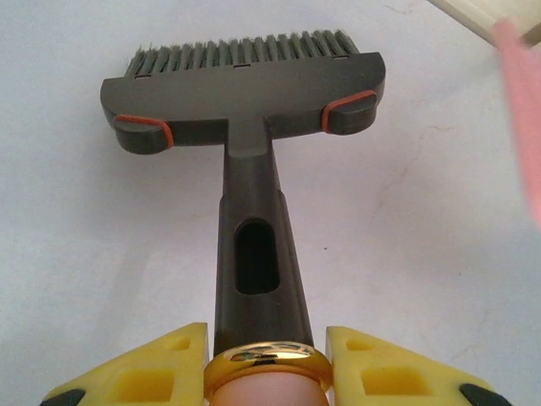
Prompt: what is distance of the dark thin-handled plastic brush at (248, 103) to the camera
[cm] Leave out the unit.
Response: 16.9

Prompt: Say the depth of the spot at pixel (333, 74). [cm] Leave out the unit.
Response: 18.4

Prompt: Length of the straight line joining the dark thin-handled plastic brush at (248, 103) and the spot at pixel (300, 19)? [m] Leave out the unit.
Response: 0.253

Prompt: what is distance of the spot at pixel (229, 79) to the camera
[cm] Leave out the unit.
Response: 18.3

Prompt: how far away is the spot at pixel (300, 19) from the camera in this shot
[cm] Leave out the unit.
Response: 37.6

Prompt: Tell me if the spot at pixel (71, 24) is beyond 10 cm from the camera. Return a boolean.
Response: true

